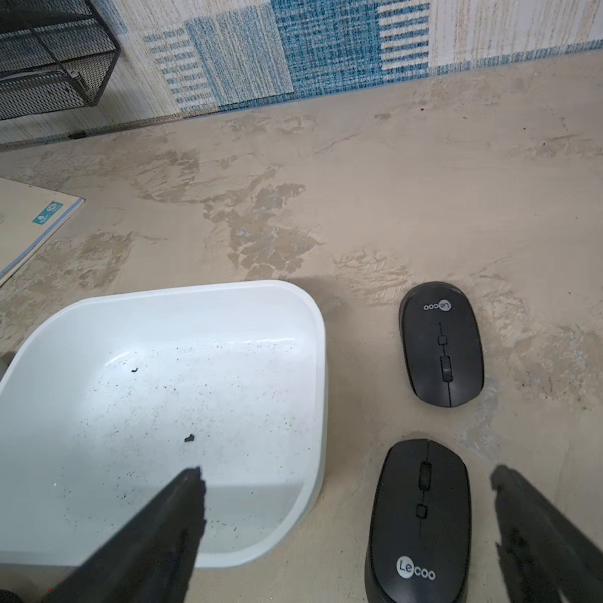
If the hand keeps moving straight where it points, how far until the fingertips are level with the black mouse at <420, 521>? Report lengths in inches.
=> around 2.5 in
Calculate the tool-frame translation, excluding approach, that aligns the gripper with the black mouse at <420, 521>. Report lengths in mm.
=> right 42 mm, down 112 mm
